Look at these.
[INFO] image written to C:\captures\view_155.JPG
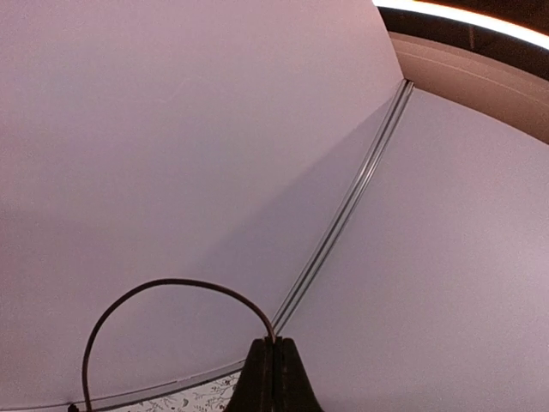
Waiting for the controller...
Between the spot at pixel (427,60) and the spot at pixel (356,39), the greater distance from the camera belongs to the spot at pixel (427,60).
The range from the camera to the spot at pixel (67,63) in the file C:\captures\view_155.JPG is 8.3 inches.
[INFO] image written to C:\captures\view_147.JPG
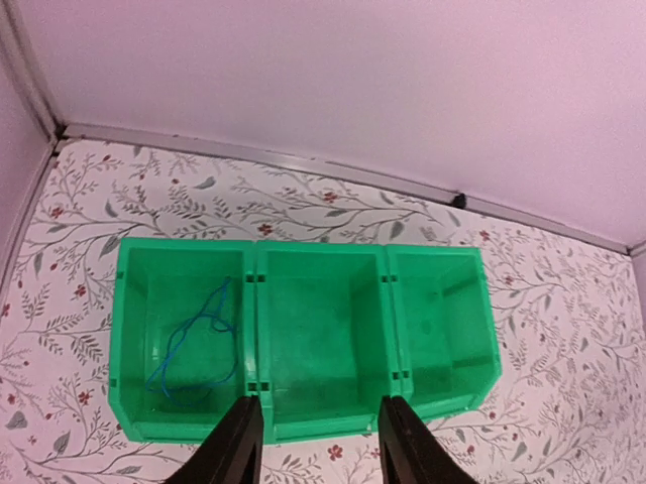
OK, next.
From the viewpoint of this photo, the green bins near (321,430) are 11.0 inches away.
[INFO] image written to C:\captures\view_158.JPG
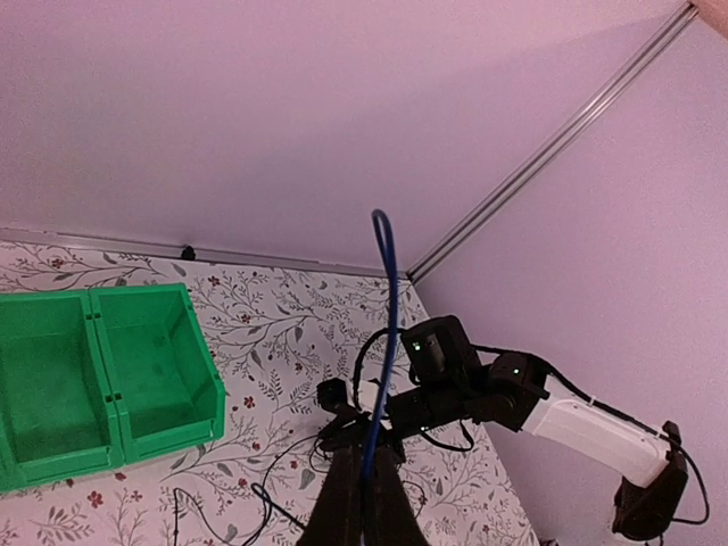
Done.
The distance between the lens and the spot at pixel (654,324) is 22.6 inches.
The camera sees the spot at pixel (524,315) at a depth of 30.4 inches.
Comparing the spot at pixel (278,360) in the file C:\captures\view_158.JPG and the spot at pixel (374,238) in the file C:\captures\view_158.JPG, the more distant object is the spot at pixel (374,238) in the file C:\captures\view_158.JPG.
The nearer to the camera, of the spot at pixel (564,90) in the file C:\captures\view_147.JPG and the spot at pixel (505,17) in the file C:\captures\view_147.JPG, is the spot at pixel (505,17) in the file C:\captures\view_147.JPG.
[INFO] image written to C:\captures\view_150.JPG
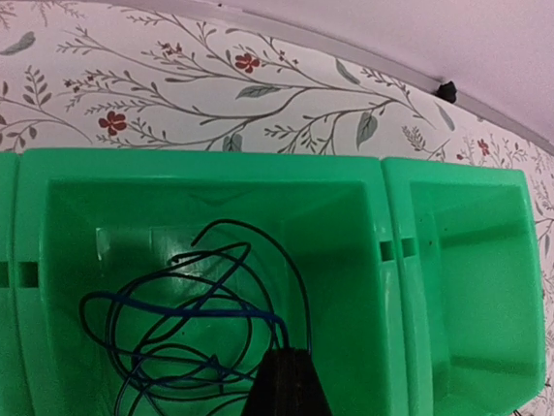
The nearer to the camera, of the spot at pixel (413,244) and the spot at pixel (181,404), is the spot at pixel (413,244).
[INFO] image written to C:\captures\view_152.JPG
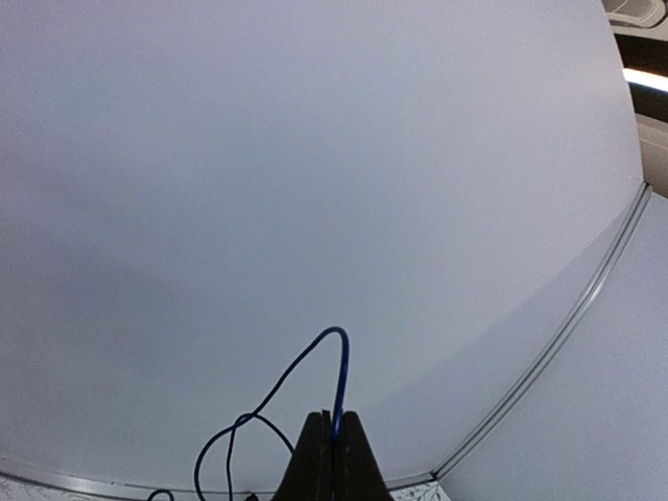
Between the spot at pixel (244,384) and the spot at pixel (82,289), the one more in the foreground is the spot at pixel (82,289).
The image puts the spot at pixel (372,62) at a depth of 10.6 inches.
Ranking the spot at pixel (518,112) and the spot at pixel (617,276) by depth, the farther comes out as the spot at pixel (617,276).
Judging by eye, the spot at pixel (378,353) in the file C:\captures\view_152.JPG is 17.4 inches from the camera.
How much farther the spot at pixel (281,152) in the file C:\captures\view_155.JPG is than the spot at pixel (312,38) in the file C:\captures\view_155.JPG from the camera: 3.1 inches.
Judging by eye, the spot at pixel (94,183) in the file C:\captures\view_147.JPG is 14.1 inches from the camera.
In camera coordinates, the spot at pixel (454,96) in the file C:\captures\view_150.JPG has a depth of 11.3 inches.
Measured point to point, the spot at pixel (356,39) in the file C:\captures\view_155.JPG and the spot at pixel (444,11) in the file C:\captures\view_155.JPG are 64.7 inches apart.
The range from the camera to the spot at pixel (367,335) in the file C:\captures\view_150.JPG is 4.4 inches.
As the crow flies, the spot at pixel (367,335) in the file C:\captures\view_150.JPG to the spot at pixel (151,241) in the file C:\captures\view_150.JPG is 4.2 inches.
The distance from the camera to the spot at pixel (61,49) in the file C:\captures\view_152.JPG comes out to 6.7 inches.
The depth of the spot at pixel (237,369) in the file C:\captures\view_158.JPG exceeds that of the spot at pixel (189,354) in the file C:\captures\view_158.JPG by 3.2 inches.
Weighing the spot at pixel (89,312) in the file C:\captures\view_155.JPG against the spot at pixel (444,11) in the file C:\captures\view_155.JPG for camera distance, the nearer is the spot at pixel (89,312) in the file C:\captures\view_155.JPG.
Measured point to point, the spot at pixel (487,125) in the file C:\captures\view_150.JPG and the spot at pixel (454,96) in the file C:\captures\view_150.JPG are 1.9 inches apart.
